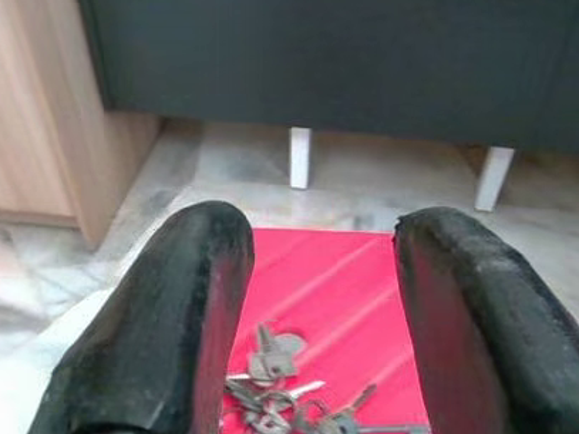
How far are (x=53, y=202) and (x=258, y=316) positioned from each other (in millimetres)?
727

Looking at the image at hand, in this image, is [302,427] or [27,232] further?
[27,232]

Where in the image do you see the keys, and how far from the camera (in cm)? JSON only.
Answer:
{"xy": [295, 416], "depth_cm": 37.3}

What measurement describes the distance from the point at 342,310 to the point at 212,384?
38.8 cm

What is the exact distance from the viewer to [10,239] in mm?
1136

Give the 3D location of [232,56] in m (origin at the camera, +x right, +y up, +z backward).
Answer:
(-0.097, 0.269, -0.983)

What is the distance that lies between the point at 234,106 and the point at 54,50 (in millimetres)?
306

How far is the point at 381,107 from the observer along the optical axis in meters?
1.008

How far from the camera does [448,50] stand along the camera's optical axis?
3.052ft

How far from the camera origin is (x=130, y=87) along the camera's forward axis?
1.051 m

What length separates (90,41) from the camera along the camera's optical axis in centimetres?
100.1

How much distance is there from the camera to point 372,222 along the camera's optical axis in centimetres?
119.3

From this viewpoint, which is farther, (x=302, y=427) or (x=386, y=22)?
(x=386, y=22)

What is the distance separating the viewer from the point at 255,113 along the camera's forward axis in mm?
1052

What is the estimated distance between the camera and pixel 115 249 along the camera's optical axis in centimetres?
112.1

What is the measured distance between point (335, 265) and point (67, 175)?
661 mm

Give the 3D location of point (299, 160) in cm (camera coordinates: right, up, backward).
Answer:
(1.9, 11.7, -121.5)

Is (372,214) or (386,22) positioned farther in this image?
(372,214)
